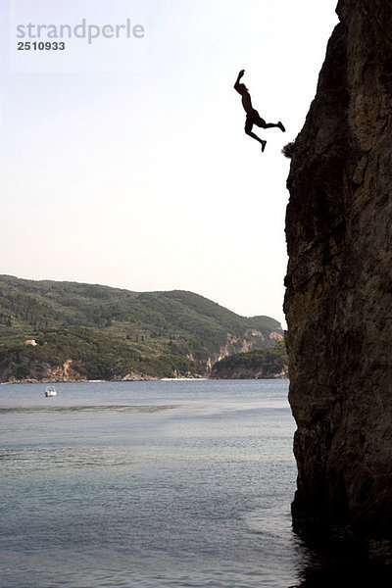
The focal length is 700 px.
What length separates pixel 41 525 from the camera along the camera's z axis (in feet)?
76.2

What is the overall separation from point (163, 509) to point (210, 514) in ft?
6.61

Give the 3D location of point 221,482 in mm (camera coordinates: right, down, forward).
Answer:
(1162, 8437, 31453)

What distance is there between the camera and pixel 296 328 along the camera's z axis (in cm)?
2219

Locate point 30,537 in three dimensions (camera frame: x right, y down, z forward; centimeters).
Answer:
(-509, 751, 2169)

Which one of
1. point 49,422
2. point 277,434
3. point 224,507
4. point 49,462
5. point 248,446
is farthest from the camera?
point 49,422

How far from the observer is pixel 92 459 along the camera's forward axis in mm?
40719

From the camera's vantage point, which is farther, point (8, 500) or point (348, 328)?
point (8, 500)

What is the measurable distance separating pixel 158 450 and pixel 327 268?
89.4ft

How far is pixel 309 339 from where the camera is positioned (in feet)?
68.9

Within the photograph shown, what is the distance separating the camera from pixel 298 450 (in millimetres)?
21516

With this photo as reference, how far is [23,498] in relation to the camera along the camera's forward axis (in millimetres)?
28422

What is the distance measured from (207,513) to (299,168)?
1231 centimetres

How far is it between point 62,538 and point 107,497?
267 inches

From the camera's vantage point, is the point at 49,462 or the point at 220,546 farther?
the point at 49,462

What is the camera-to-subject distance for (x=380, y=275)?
17.5m

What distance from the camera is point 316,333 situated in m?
20.7

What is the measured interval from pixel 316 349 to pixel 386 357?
3.75 metres

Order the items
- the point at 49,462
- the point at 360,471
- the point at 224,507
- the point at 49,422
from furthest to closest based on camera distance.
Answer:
the point at 49,422
the point at 49,462
the point at 224,507
the point at 360,471

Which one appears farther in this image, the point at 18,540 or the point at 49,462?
the point at 49,462

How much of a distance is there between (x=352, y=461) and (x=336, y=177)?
8068 mm

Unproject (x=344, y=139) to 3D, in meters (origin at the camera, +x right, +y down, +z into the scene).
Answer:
(4.31, -4.48, 20.41)

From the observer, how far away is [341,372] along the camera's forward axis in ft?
62.4
